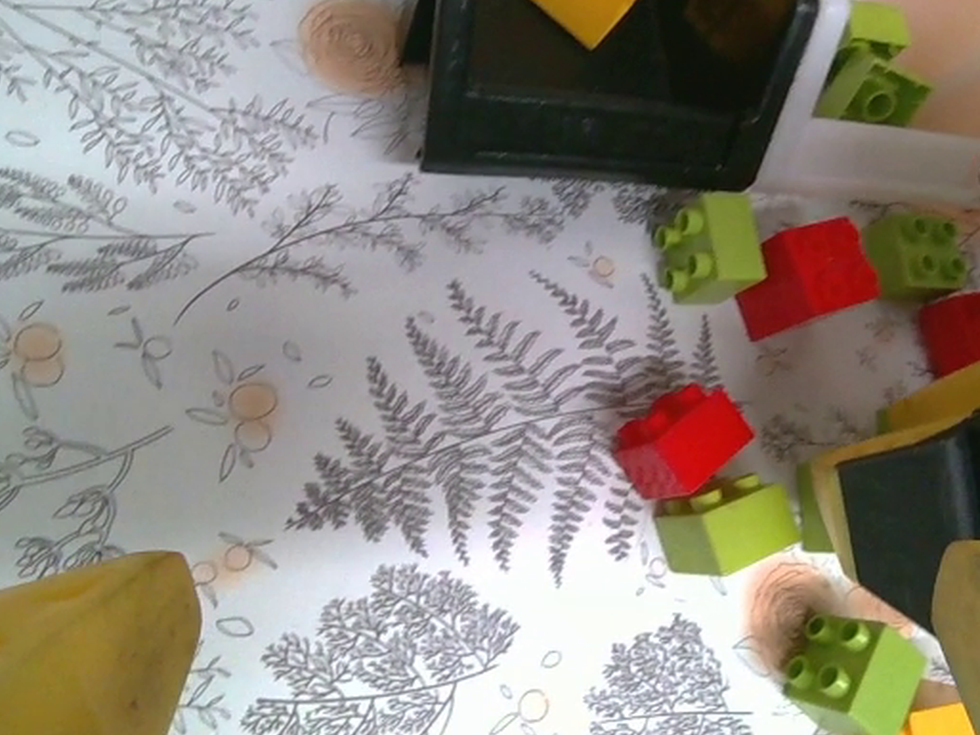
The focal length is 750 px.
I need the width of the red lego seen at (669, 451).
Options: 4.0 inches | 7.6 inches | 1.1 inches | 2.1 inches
1.1 inches
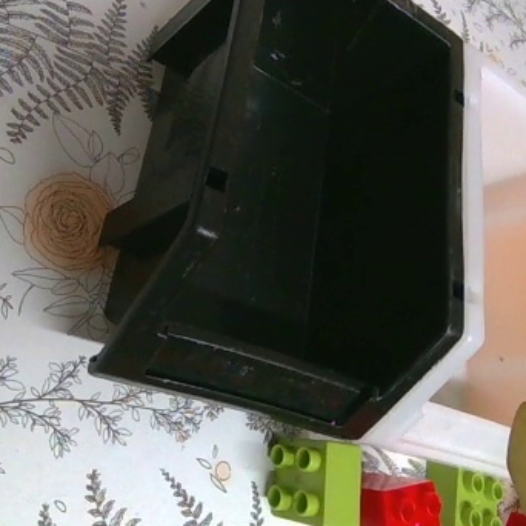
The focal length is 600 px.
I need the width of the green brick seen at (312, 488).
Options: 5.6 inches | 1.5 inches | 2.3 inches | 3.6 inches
1.5 inches
